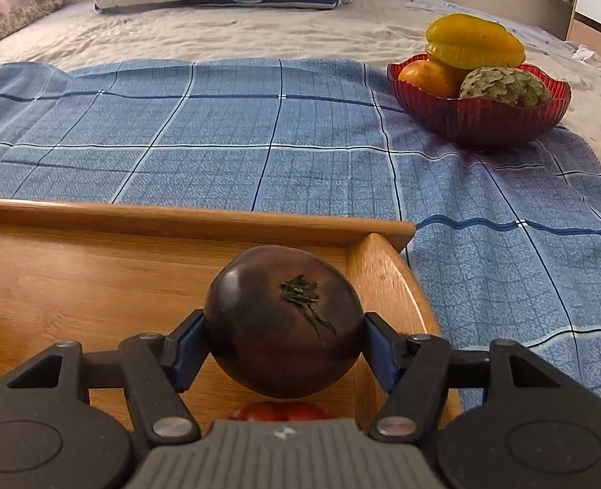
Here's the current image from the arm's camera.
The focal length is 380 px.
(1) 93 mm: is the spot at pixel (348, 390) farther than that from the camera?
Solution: yes
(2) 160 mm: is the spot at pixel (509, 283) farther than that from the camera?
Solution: yes
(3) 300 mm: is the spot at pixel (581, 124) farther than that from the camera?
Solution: yes
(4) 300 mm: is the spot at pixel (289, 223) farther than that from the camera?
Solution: no
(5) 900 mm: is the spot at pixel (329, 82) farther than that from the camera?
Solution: no
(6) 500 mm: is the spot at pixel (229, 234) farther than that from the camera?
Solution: no
